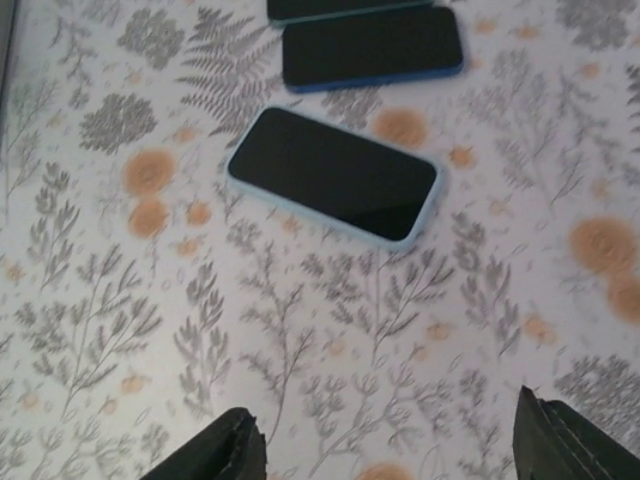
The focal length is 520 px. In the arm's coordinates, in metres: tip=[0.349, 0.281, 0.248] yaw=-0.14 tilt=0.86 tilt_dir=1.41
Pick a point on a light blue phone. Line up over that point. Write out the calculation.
Light blue phone: pixel (327, 174)
Spot straight below the gripper: (397, 466)
Error right in the picture ≈ -0.049 m
Error up in the picture ≈ 0.196 m
Picture right, in the arm's axes = (cos(yaw), sin(yaw)) = (cos(-0.14), sin(-0.14)) = (0.990, -0.140)
Picture up, in the arm's axes = (-sin(yaw), cos(yaw)) = (0.140, 0.990)
Move = error right * picture right + error up * picture up = -0.049 * (0.990, -0.140) + 0.196 * (0.140, 0.990) = (-0.021, 0.201) m
Goal = tip + move = (0.349, 0.281) + (-0.021, 0.201) = (0.328, 0.482) m
Distance to move = sqrt((-0.021)^2 + 0.201^2) = 0.202 m
Already lined up (within 0.02 m)? 0.202 >= 0.02, so no
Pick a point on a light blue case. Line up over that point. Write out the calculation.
Light blue case: pixel (398, 245)
Spot straight below the gripper: (397, 466)
Error right in the picture ≈ 0.001 m
Error up in the picture ≈ 0.141 m
Picture right, in the arm's axes = (cos(yaw), sin(yaw)) = (cos(-0.14), sin(-0.14)) = (0.990, -0.140)
Picture up, in the arm's axes = (-sin(yaw), cos(yaw)) = (0.140, 0.990)
Move = error right * picture right + error up * picture up = 0.001 * (0.990, -0.140) + 0.141 * (0.140, 0.990) = (0.021, 0.139) m
Goal = tip + move = (0.349, 0.281) + (0.021, 0.139) = (0.370, 0.420) m
Distance to move = sqrt(0.021^2 + 0.139^2) = 0.141 m
Already lined up (within 0.02 m)? 0.141 >= 0.02, so no
